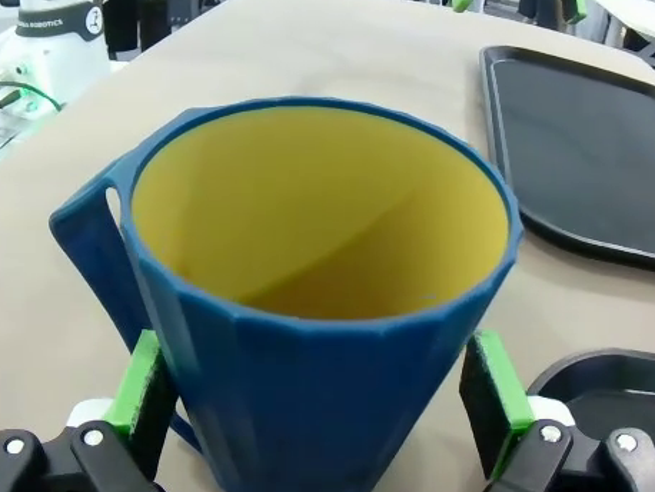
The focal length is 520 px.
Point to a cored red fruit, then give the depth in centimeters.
I can't answer that: there isn't a cored red fruit in the photo.

Distance of the point at (451, 205) from the lens?
About 12.3 cm

The point at (77, 59) or the point at (554, 87), farther from camera?
The point at (77, 59)

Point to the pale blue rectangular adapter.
I can't spot any pale blue rectangular adapter.

Need depth of the mug at (319, 295) from the camera.
About 16.0 cm

